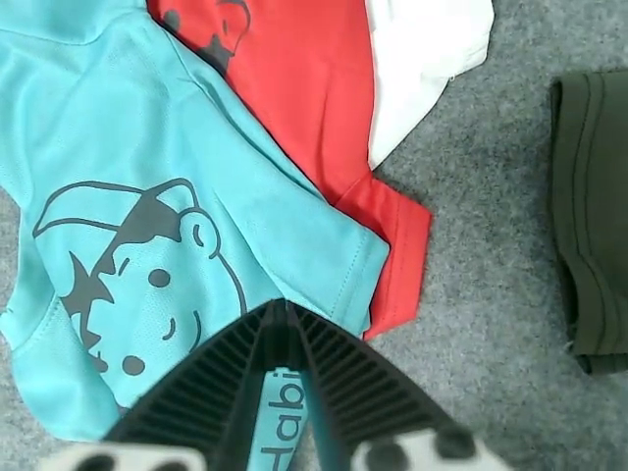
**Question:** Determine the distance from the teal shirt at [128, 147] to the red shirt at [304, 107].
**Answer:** around 9 centimeters

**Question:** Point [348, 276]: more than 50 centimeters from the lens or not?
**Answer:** no

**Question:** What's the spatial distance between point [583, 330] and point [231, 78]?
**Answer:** around 21 centimeters

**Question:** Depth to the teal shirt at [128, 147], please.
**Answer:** around 22 centimeters

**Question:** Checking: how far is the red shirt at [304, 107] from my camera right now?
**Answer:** around 21 centimeters

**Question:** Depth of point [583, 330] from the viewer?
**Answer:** around 22 centimeters

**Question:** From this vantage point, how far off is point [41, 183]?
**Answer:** around 22 centimeters

